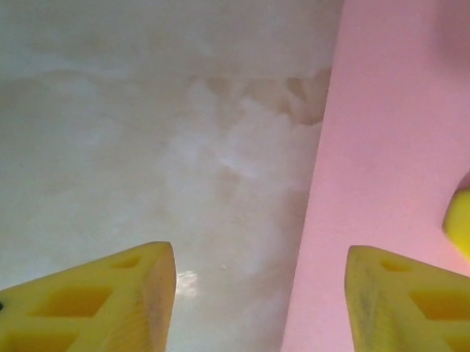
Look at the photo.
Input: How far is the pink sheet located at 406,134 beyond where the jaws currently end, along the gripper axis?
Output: 48 mm.
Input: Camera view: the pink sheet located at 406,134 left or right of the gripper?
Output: Right.
